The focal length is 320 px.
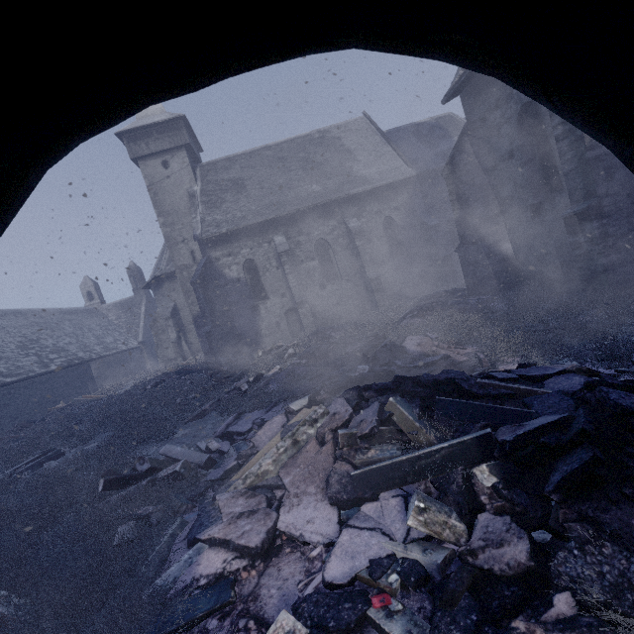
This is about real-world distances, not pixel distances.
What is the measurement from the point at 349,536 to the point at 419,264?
1830cm

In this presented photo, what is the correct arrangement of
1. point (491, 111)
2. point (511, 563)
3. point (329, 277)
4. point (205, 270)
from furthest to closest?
point (329, 277), point (205, 270), point (491, 111), point (511, 563)

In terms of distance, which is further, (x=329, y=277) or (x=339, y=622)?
(x=329, y=277)

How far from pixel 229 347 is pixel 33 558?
14211mm

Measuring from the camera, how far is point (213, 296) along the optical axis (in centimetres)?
1772

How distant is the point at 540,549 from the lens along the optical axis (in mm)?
2037

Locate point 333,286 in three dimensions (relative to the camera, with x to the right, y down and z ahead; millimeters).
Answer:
(971, -1795, 18828)

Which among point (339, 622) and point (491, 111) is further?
point (491, 111)

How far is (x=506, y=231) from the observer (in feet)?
35.2

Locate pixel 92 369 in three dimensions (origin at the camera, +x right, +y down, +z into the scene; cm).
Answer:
(-1766, 417, 2495)

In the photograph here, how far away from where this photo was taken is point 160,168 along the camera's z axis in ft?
66.2

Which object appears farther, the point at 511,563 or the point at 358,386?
the point at 358,386

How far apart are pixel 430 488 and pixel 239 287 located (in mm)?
16753

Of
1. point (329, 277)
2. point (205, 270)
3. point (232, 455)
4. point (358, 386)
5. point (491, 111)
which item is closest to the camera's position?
point (358, 386)

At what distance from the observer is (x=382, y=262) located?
19047 mm

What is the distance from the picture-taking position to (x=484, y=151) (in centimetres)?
1055

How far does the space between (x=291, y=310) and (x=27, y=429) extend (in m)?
13.6

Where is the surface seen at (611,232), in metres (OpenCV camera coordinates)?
(5.94, -1.71, 6.39)

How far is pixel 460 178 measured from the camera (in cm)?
1115

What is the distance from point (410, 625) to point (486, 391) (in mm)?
2358

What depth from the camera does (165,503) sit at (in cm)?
399

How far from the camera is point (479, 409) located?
3283mm

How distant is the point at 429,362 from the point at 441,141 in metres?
20.8
